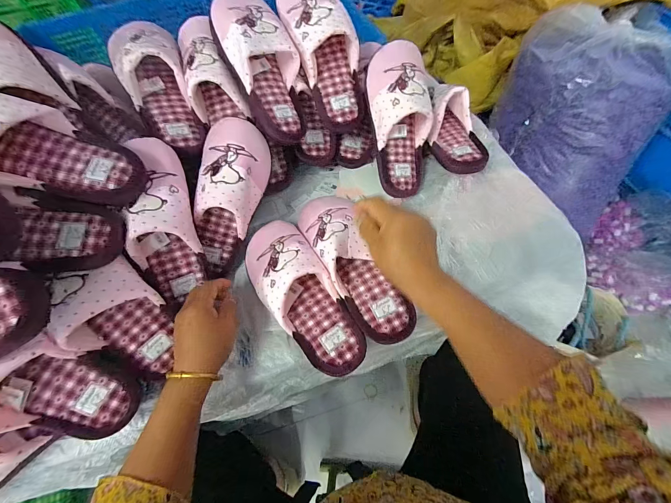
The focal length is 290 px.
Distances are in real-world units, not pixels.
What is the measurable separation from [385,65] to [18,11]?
6.013ft

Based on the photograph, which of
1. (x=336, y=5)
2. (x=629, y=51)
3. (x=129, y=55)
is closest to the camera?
(x=129, y=55)

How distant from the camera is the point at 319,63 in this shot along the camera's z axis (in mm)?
491

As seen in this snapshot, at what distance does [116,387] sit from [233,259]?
224 millimetres

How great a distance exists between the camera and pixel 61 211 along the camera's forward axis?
340 mm

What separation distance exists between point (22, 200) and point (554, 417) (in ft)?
1.937

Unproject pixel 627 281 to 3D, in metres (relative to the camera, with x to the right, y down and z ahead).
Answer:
(0.889, 0.093, 0.869)

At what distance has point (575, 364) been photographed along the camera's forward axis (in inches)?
10.18

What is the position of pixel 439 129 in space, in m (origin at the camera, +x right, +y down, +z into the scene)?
(0.196, -0.229, 0.537)

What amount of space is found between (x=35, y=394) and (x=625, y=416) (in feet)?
1.923

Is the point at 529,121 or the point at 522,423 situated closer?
the point at 522,423

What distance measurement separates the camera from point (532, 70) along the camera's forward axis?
0.796 metres

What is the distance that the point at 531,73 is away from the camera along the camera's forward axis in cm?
80.1

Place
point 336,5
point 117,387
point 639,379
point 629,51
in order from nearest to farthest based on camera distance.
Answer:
point 117,387, point 336,5, point 629,51, point 639,379

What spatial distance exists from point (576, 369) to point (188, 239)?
1.521 feet

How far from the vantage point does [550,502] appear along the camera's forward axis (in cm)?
23.8

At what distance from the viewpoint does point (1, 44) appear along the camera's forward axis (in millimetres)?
347

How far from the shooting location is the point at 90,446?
0.362 m

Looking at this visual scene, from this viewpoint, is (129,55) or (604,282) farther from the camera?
(604,282)

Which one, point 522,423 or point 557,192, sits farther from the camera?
point 557,192

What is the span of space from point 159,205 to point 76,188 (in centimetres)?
8.6

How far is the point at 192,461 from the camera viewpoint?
0.318 m

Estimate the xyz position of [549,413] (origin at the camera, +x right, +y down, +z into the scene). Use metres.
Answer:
(0.186, 0.141, 0.249)
